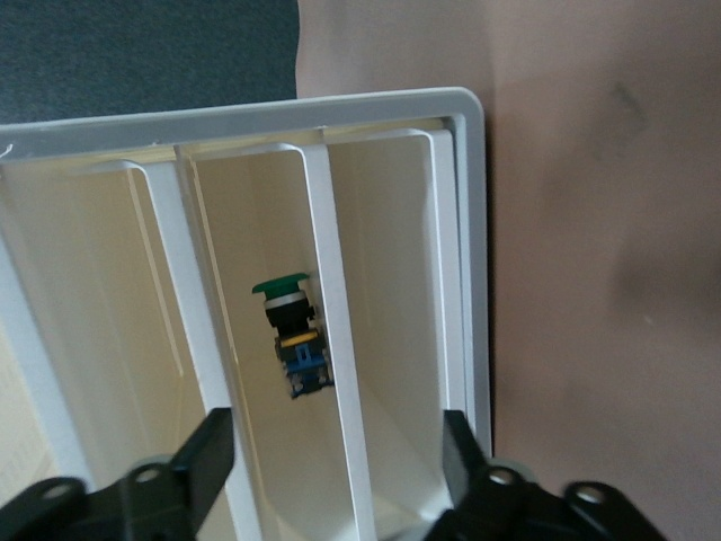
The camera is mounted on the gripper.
I'd like to know the distance between the surface at (671, 43) and the green-capped button located at (294, 328). Give it in millimetres. Return JSON.

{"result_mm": 232}

depth from camera for the green-capped button located at (294, 328)
Give it in millimetres. Return JSON.

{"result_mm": 284}

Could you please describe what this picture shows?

A push-button switch with a green cap lies in one compartment of a pale divided bin, with two black gripper fingers at the bottom of the view.

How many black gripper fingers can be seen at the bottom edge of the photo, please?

There are two gripper fingers.

Need depth of the surface at (497, 212) from the camera. Give it in millimetres. Return JSON.

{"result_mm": 232}

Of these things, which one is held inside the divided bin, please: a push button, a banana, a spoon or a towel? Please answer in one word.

Button

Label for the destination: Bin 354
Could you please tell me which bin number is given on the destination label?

Bin 354

